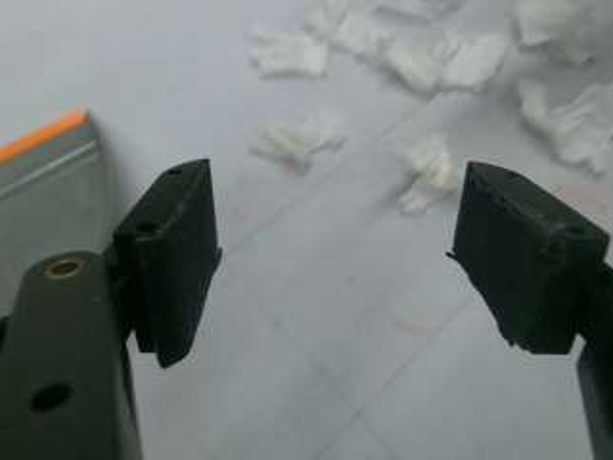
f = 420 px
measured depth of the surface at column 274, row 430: 165 mm
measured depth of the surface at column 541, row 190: 92 mm
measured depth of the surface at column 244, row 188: 221 mm
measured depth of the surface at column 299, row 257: 200 mm
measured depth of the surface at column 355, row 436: 162 mm
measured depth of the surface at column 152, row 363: 180 mm
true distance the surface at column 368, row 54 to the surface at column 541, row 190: 197 mm
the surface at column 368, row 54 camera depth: 260 mm
